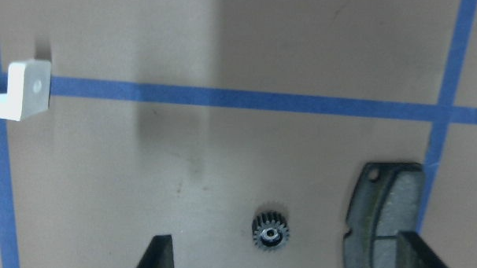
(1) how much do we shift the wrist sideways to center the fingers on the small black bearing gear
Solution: left by 3 mm
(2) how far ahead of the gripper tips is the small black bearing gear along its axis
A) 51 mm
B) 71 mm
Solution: A) 51 mm
